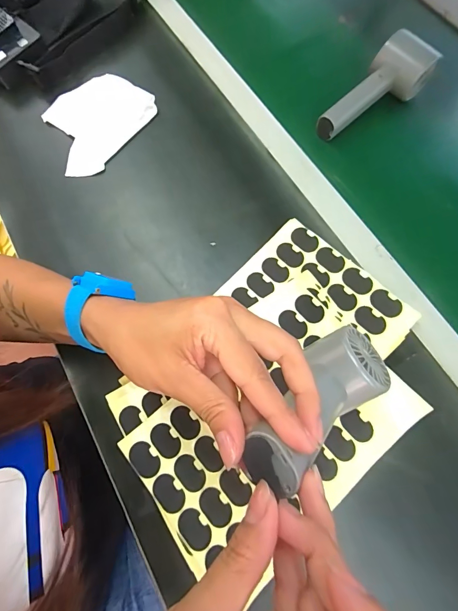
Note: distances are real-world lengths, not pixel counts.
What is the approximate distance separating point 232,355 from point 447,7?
0.622m

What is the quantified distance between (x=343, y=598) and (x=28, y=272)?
11.33 inches

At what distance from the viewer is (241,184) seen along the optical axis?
397mm

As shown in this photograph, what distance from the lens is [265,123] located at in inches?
16.04

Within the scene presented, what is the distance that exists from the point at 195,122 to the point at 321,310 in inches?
10.82

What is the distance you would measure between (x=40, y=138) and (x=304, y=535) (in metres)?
0.478

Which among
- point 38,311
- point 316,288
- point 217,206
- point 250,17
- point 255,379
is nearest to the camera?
point 255,379

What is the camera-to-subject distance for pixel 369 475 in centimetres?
31.8

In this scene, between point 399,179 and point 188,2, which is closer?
point 399,179

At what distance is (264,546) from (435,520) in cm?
23.4

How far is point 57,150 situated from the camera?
0.406m

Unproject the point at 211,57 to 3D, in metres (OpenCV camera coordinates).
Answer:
(-0.024, -0.324, 0.431)

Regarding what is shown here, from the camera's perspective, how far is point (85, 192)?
393 millimetres

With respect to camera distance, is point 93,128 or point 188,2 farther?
point 188,2

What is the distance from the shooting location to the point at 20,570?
206 mm

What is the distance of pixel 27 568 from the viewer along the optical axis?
0.211m

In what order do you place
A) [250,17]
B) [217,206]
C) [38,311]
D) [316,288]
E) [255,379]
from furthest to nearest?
1. [250,17]
2. [217,206]
3. [316,288]
4. [38,311]
5. [255,379]

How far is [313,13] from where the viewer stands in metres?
0.487

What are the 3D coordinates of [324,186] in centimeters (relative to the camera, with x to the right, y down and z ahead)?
(10.4, -13.1, 38.0)

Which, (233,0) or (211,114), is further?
(233,0)

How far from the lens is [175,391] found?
0.622 feet

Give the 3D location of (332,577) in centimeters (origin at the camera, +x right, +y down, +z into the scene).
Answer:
(3.6, 9.6, 13.6)

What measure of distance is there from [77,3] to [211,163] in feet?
1.052
